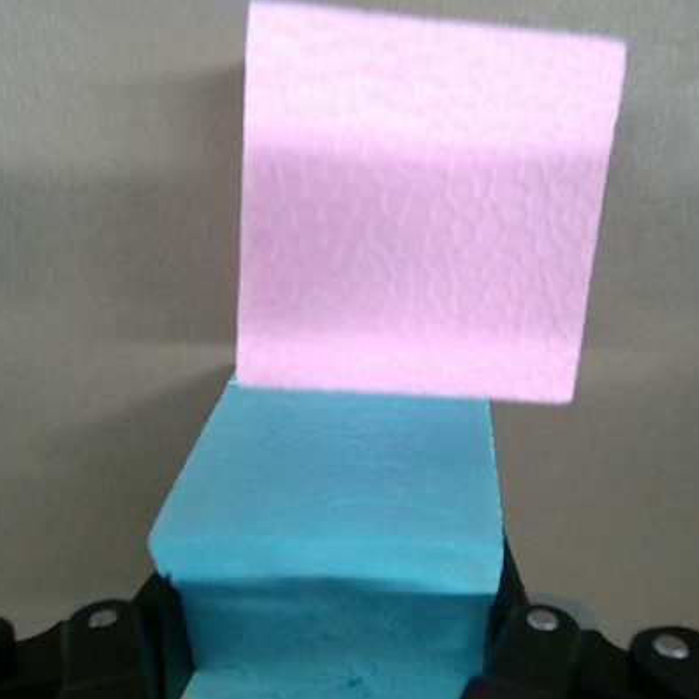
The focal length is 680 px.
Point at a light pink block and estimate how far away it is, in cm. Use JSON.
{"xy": [425, 155], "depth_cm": 10.8}
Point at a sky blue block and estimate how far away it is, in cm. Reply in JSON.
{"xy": [326, 534], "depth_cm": 11.9}
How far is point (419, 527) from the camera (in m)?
0.121
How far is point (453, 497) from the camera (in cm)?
12.4
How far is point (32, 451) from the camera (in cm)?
17.2
